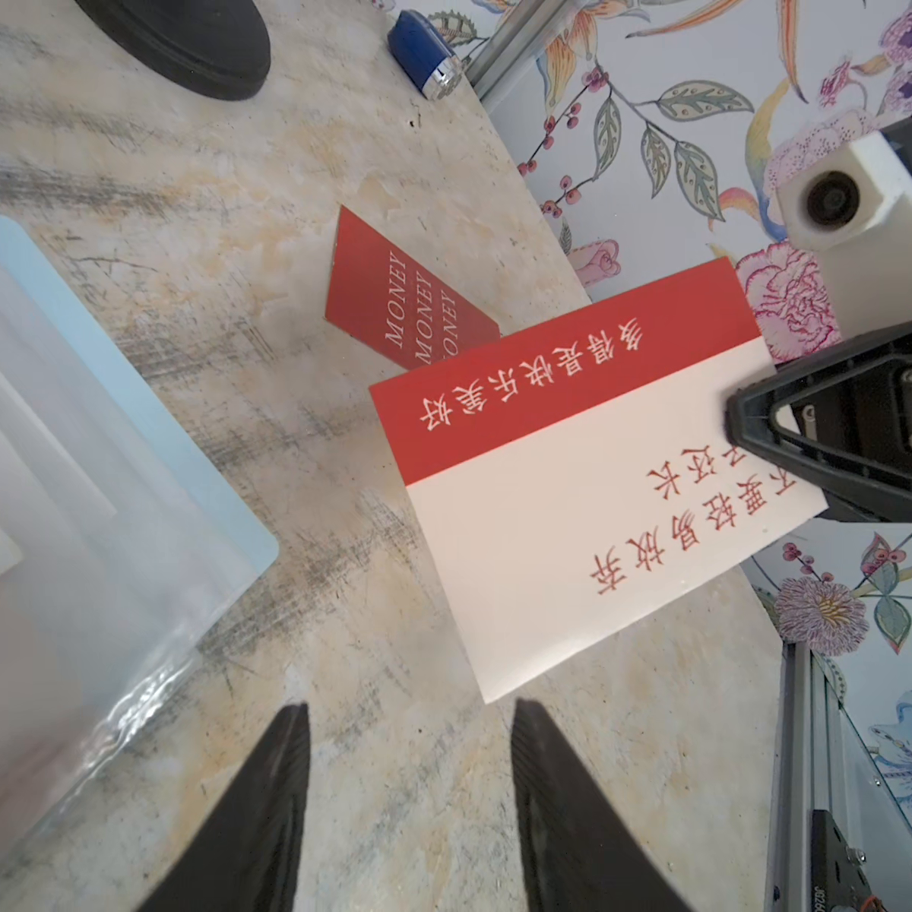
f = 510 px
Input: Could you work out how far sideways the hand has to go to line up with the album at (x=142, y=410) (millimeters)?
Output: 95 mm left
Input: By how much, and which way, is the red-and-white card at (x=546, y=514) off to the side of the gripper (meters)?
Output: 0.038 m right
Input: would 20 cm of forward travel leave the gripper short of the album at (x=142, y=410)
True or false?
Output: false
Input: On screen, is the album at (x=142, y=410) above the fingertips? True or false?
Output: true
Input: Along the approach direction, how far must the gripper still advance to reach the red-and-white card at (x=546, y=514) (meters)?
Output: roughly 0.063 m
